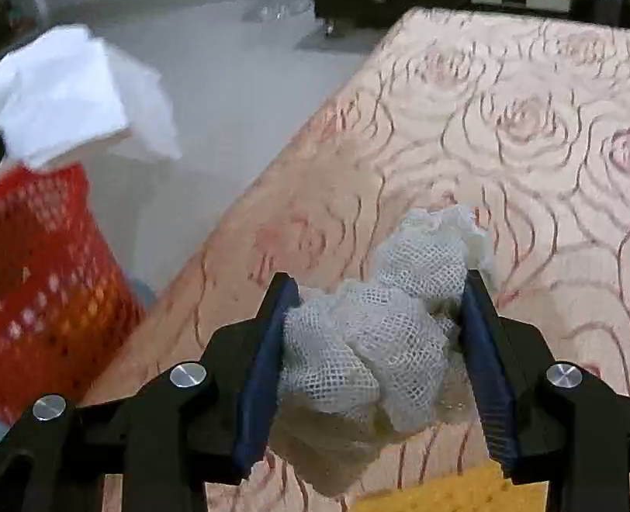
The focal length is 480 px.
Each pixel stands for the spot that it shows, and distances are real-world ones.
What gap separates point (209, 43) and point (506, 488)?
1.831 metres

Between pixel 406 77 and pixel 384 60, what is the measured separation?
0.051m

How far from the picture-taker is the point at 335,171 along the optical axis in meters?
0.346

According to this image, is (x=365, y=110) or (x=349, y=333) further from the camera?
(x=365, y=110)

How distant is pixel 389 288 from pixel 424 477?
12.7 cm

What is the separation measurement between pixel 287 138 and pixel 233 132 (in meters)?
0.169

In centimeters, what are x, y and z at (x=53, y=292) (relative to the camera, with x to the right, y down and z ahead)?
(-14.8, 2.6, 24.3)

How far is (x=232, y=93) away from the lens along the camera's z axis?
135.0cm

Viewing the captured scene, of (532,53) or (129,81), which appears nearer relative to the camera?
(129,81)

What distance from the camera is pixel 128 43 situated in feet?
6.425

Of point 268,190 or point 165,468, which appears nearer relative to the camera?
point 165,468

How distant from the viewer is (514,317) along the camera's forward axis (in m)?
0.235

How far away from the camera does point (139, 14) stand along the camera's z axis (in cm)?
226.5

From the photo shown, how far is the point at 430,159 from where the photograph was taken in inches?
13.13

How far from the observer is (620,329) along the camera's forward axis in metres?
0.211

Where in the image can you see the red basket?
[8,295]

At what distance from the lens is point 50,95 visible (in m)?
0.173

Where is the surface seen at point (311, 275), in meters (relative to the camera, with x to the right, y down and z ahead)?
(-0.002, 0.011, 0.286)
